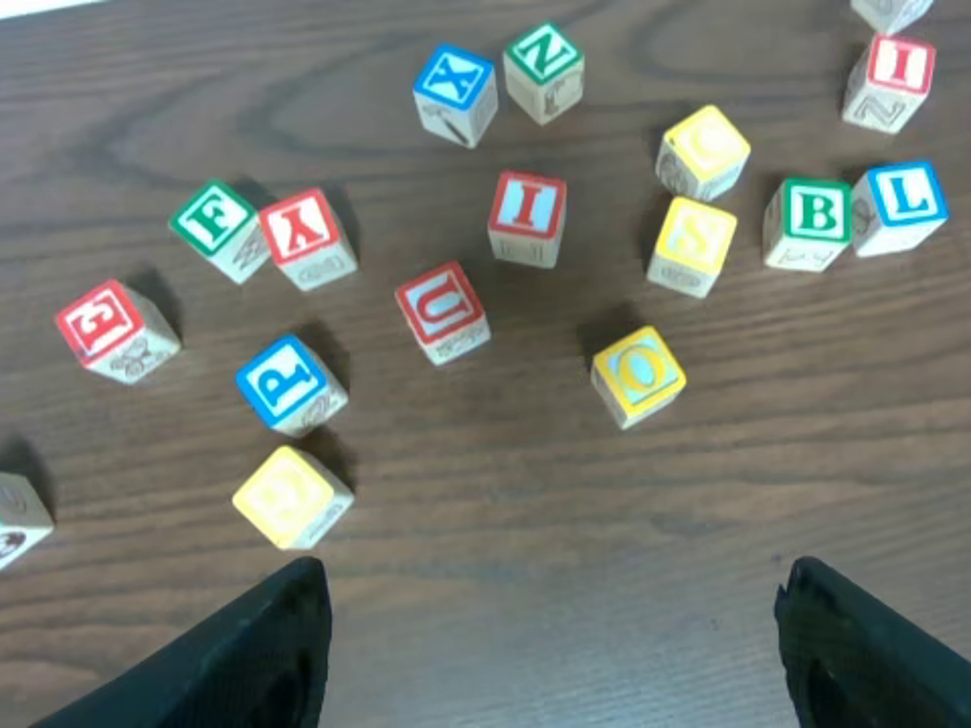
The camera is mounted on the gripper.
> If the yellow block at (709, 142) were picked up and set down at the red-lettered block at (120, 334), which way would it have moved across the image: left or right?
left
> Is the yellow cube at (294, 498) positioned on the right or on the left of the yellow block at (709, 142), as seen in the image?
left
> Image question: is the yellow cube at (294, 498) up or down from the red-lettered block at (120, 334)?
down
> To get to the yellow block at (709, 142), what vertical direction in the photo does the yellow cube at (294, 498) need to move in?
up
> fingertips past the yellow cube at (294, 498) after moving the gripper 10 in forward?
yes
